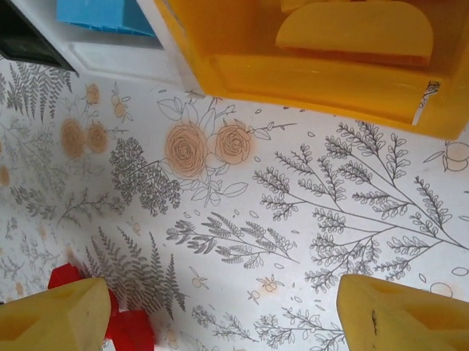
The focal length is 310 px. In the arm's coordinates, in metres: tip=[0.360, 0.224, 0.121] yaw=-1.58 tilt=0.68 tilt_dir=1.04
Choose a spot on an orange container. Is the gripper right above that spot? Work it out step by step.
Orange container: pixel (321, 85)
Spot straight below the gripper: (326, 213)
Error right in the image ≈ 0.008 m
Error up in the image ≈ 0.067 m
Image right, in the arm's axes = (cos(yaw), sin(yaw)) = (cos(-1.58), sin(-1.58)) = (-0.009, -1.000)
Image up, in the arm's axes = (-sin(yaw), cos(yaw)) = (1.000, -0.009)
Move = error right · image right + error up · image up = 0.008 · (-0.009, -1.000) + 0.067 · (1.000, -0.009) = (0.067, -0.009) m
Target = tip + move = (0.360, 0.224) + (0.067, -0.009) = (0.427, 0.215) m
Length of the move = √(0.067² + (-0.009)²) = 0.068 m
Lined up (within 0.02 m)? 0.068 ≥ 0.02, so no
